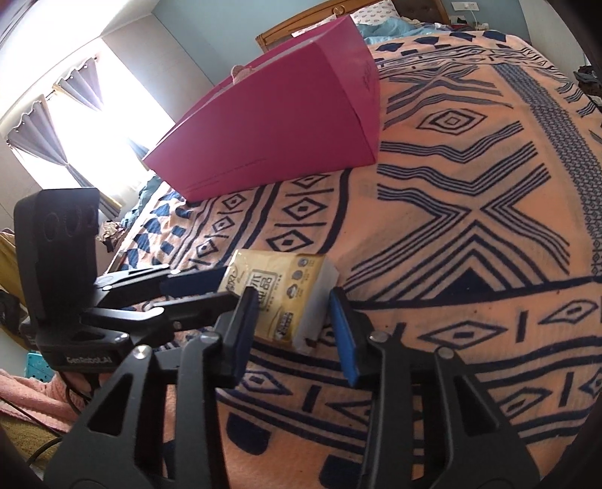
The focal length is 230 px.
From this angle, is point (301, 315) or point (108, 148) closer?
point (301, 315)

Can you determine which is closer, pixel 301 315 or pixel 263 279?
pixel 301 315

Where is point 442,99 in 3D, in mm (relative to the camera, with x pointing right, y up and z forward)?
(155, 140, 169)

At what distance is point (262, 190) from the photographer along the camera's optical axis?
23.9cm

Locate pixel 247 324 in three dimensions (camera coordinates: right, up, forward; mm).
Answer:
(-18, -37, 91)

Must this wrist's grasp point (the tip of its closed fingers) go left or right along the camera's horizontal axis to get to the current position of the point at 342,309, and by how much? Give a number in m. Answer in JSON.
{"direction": "right", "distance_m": 0.021}

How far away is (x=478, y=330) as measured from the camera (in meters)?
0.075

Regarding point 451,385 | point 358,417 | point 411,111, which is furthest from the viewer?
point 411,111

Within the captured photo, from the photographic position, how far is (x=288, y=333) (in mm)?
109

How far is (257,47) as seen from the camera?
1.855 m

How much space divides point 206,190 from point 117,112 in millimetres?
2701

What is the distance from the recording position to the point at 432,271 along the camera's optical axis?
0.347 feet

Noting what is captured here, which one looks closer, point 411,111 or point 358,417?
point 358,417

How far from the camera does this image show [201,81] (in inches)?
92.02

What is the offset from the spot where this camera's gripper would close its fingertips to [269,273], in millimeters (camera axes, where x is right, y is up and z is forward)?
(-14, 15, 2)

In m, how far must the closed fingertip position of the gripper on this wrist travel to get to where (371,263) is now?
0.050

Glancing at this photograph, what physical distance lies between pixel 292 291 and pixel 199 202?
0.839ft

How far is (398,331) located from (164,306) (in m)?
0.123

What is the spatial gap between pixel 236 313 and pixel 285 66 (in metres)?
0.148

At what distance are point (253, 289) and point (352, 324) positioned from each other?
53 mm

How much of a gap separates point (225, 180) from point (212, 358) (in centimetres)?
22.1

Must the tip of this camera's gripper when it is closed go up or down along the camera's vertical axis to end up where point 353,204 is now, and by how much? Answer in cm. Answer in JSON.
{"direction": "up", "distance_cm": 5.9}

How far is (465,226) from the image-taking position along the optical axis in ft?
0.346

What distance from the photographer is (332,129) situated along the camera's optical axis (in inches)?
6.23

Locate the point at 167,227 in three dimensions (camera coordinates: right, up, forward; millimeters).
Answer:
(-200, 14, 337)

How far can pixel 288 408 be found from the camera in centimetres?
9.7

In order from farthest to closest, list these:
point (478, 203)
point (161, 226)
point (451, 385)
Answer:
point (161, 226), point (478, 203), point (451, 385)
